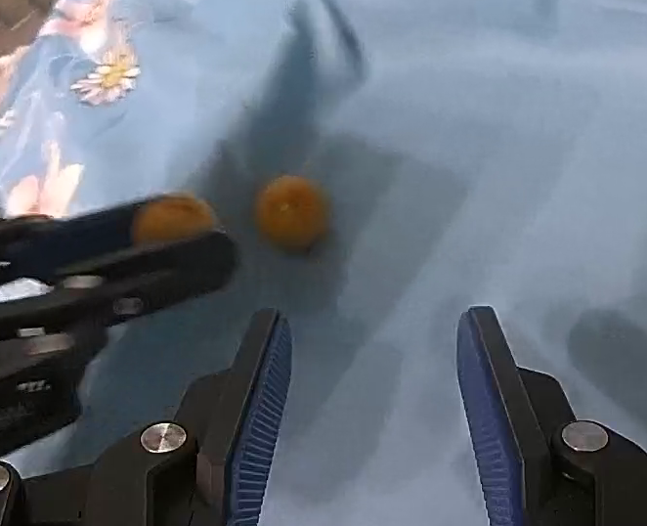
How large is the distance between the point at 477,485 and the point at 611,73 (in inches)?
5.86

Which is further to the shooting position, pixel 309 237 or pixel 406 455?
pixel 309 237

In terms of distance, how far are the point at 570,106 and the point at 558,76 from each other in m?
0.015

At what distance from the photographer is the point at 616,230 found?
0.560 ft

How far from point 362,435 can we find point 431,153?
10.6 centimetres

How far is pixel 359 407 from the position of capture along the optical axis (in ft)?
0.609

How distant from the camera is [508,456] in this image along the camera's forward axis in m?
0.081

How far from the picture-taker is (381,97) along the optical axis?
246mm

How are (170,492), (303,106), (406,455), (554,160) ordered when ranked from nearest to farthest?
(170,492) → (406,455) → (554,160) → (303,106)

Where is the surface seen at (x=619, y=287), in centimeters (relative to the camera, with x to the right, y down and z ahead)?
(8.7, 1.0, 16.3)

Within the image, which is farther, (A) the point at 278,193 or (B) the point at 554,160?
(A) the point at 278,193

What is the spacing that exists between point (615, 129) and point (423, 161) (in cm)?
7.2

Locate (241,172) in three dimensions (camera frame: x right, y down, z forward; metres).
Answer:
(-0.032, -0.034, 0.230)

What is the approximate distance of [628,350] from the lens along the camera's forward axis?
153 mm

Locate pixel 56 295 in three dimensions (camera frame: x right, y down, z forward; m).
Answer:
(-0.062, 0.009, 0.131)

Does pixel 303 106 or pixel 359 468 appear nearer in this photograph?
pixel 359 468

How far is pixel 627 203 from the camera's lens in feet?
0.565

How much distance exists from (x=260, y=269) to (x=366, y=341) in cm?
5.5

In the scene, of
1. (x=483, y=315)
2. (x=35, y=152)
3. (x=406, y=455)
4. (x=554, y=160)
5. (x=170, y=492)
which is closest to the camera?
(x=170, y=492)

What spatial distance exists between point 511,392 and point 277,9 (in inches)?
8.61

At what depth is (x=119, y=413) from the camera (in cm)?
21.6

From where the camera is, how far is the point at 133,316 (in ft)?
0.487

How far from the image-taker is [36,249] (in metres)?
0.169
